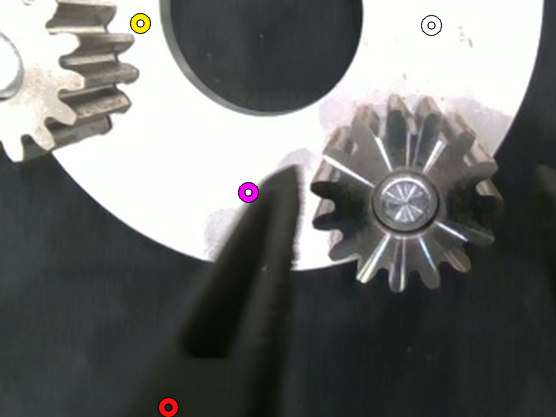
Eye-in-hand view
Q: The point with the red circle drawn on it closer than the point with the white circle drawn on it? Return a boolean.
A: true
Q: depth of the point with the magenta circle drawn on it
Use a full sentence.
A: The picture puts the point with the magenta circle drawn on it at a depth of 15.8 centimeters.
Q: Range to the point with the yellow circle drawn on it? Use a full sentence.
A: From the viewpoint of this photo, the point with the yellow circle drawn on it is 15.1 centimeters away.
